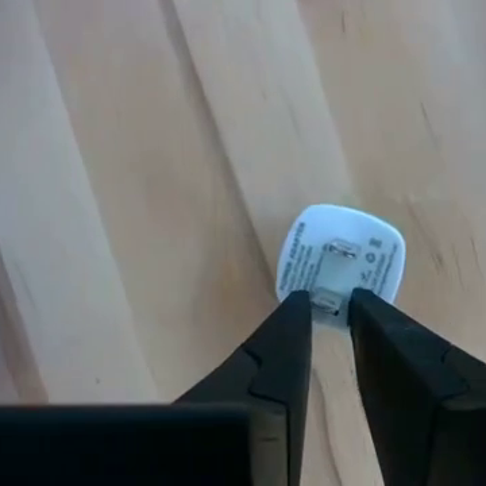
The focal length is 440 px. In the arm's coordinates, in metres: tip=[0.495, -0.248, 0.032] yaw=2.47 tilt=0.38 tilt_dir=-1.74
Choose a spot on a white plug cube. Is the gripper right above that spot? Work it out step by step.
White plug cube: at (342, 253)
Going straight down, the gripper lands at: (338, 313)
Offset right in the image ≈ 0.001 m
Offset up in the image ≈ 0.015 m
Image right, in the arm's axes = (cos(yaw), sin(yaw)) = (cos(2.47), sin(2.47)) = (-0.783, 0.622)
Image up, in the arm's axes = (-sin(yaw), cos(yaw)) = (-0.622, -0.783)
Move = offset right × image right + offset up × image up = 0.001 × (-0.783, 0.622) + 0.015 × (-0.622, -0.783) = (-0.010, -0.011) m
Goal = tip + move = (0.495, -0.248) + (-0.010, -0.011) = (0.485, -0.259) m
Distance to move = √((-0.010)² + (-0.011)²) = 0.015 m
Lined up (within 0.02 m)? 0.015 < 0.02, so yes
